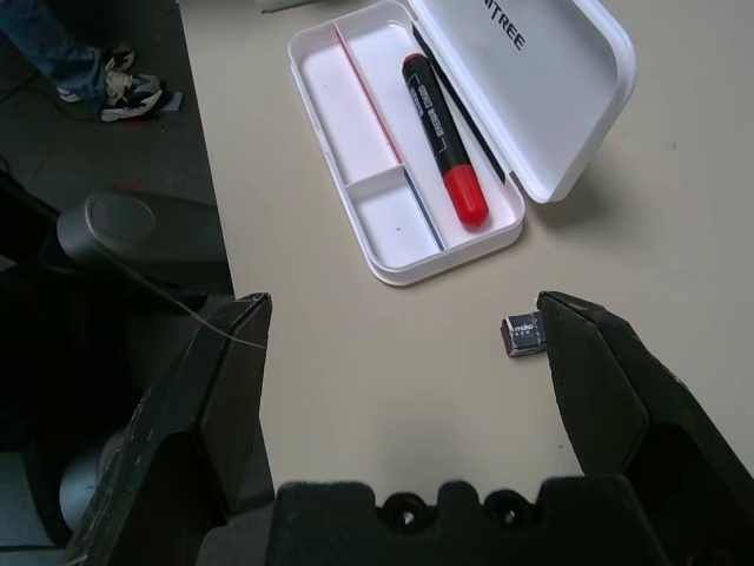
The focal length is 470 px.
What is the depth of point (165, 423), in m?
0.075
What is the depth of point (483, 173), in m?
0.261
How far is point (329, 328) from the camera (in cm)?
23.9
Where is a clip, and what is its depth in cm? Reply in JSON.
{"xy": [526, 333], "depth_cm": 21.5}
